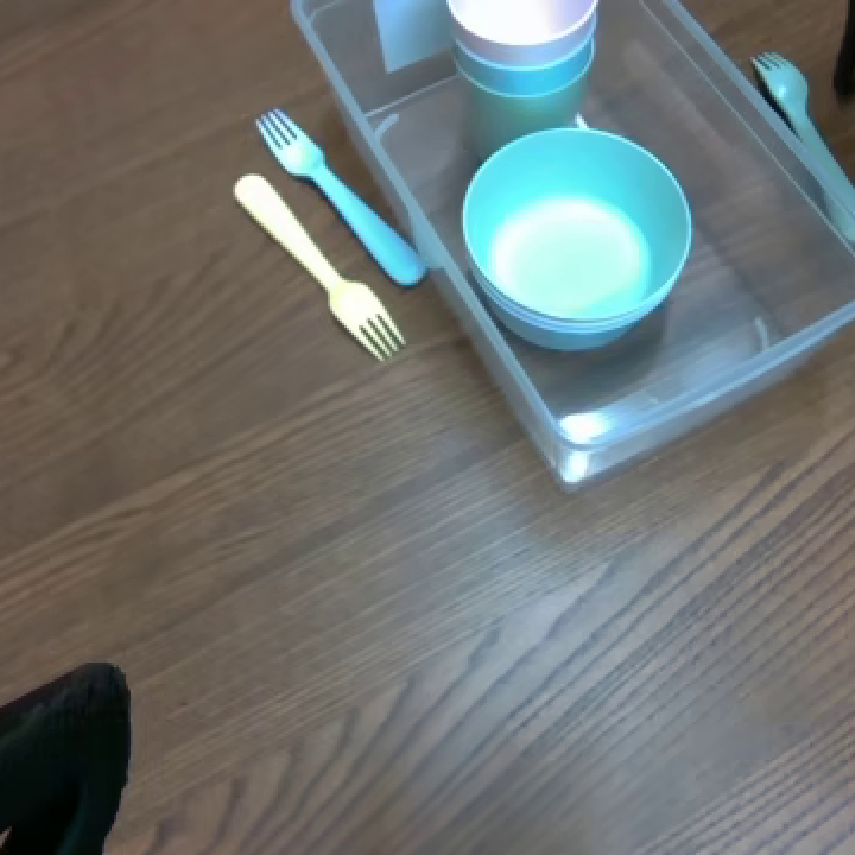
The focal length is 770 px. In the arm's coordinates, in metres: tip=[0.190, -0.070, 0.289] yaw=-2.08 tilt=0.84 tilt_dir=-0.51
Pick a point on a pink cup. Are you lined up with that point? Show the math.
Pink cup: at (502, 43)
Spot straight below the gripper: (507, 728)
Offset right in the picture ≈ -0.004 m
Offset up in the picture ≈ 0.311 m
Picture right, in the arm's axes = (cos(yaw), sin(yaw)) = (cos(-2.08), sin(-2.08)) = (-0.487, -0.873)
Picture up, in the arm's axes = (-sin(yaw), cos(yaw)) = (0.873, -0.487)
Move = offset right × picture right + offset up × picture up = -0.004 × (-0.487, -0.873) + 0.311 × (0.873, -0.487) = (0.273, -0.148) m
Goal = tip + move = (0.190, -0.070) + (0.273, -0.148) = (0.463, -0.218) m
Length of the move = √(0.273² + (-0.148)²) = 0.311 m
Lined up (within 0.02 m)? 0.311 ≥ 0.02, so no
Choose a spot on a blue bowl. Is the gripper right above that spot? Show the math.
Blue bowl: at (578, 210)
Spot straight below the gripper: (507, 728)
Offset right in the picture ≈ 0.040 m
Offset up in the picture ≈ 0.286 m
Picture right, in the arm's axes = (cos(yaw), sin(yaw)) = (cos(-2.08), sin(-2.08)) = (-0.487, -0.873)
Picture up, in the arm's axes = (-sin(yaw), cos(yaw)) = (0.873, -0.487)
Move = offset right × picture right + offset up × picture up = 0.040 × (-0.487, -0.873) + 0.286 × (0.873, -0.487) = (0.230, -0.174) m
Goal = tip + move = (0.190, -0.070) + (0.230, -0.174) = (0.420, -0.244) m
Length of the move = √(0.230² + (-0.174)²) = 0.288 m
Lined up (within 0.02 m)? 0.288 ≥ 0.02, so no
